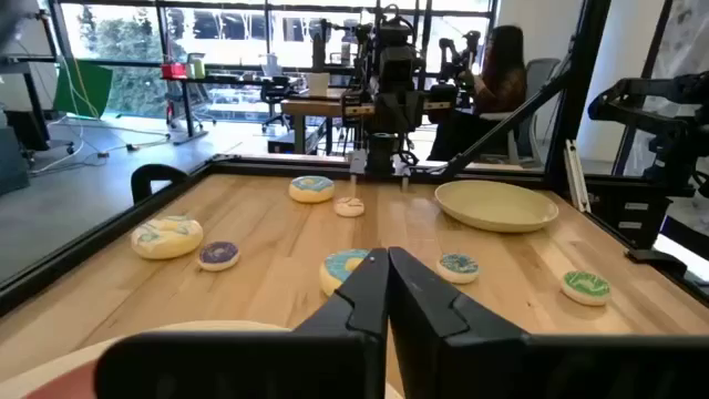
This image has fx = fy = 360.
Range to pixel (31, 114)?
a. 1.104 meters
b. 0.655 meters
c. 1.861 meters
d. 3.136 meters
d. 3.136 meters
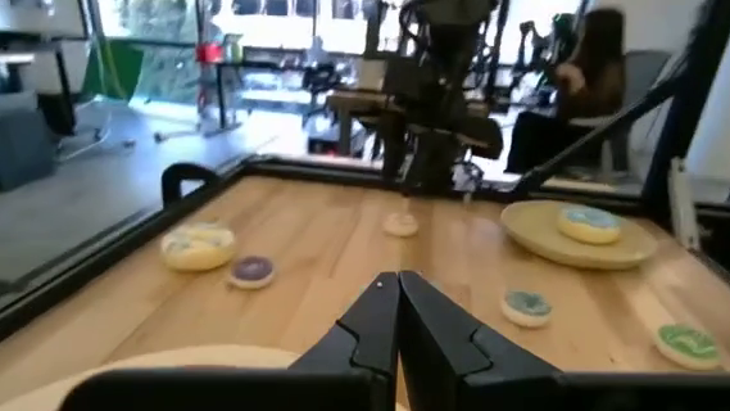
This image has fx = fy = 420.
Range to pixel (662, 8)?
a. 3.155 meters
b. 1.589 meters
a. 3.155 meters
